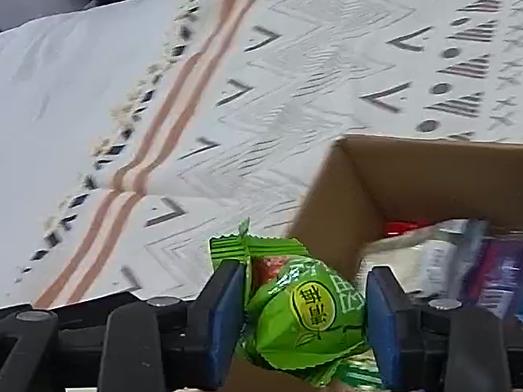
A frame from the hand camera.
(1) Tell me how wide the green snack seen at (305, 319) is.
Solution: The green snack seen at (305, 319): about 2.5 cm.
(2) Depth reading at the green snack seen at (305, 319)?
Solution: I'd say 12.1 cm.
